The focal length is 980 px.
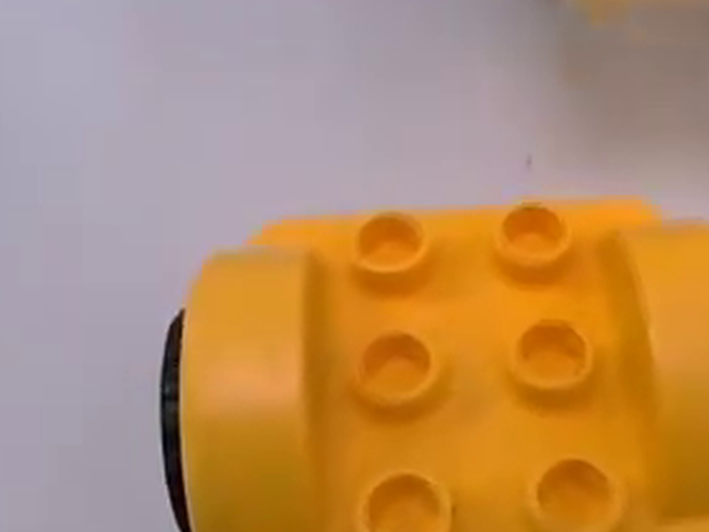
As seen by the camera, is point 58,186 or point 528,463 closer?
point 528,463

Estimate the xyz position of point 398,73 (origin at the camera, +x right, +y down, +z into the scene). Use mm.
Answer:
(7, -31, 162)

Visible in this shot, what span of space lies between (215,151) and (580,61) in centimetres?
6.0

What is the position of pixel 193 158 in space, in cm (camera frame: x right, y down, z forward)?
(-2.4, -1.6, 15.4)

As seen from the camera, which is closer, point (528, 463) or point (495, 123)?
point (528, 463)

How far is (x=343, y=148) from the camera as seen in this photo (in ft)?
0.50

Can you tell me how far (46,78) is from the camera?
168mm

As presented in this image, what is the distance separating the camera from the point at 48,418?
129 mm

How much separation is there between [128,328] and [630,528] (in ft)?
0.24

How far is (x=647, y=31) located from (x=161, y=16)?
8.3 cm

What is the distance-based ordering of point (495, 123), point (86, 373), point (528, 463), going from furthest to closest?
1. point (495, 123)
2. point (86, 373)
3. point (528, 463)

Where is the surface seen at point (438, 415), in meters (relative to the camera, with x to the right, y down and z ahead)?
(0.009, 0.015, 0.098)

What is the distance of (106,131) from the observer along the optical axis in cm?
16.0

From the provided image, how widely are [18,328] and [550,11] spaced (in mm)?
99

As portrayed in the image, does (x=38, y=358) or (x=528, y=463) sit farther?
(x=38, y=358)

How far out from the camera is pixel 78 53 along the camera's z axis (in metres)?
0.17

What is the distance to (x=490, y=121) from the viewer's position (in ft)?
0.50

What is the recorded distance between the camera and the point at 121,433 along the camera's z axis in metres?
0.13

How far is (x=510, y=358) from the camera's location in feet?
0.32

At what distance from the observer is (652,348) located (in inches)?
3.54

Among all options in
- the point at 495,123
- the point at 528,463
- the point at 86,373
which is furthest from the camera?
the point at 495,123
